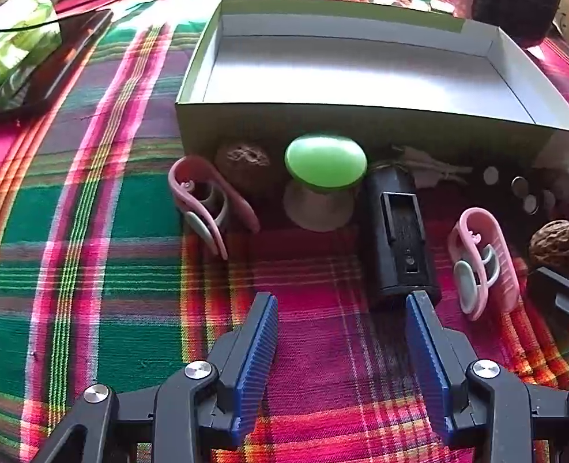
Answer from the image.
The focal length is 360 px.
[request] Estimate depth: the spot at x=530, y=267. Measure in inches. Number only.
[reply] 5.6
[request] i need the depth for the spot at x=199, y=112
Measure in inches. Number only.
[reply] 6.1
[request] Which is further into the scene, the spot at x=66, y=398 or the spot at x=421, y=183?
[reply] spot at x=421, y=183
[request] Give me the range from the camera to the spot at x=117, y=91. Measure in inches. Number only.
[reply] 8.4
[request] Estimate the real-world distance between the spot at x=117, y=91 and the spot at x=421, y=183. Measure in inches. Number only.
[reply] 8.0
[request] Could you estimate how far the spot at x=442, y=180 is from the camera? Measure in inches. Number only.
[reply] 6.8
[request] How far away does the spot at x=356, y=327 sit from the point where this was shot? Measure in inches. Number only.
[reply] 5.1
[request] The spot at x=66, y=398 to the spot at x=530, y=267, how far? Measure in inches. Number only.
[reply] 8.5
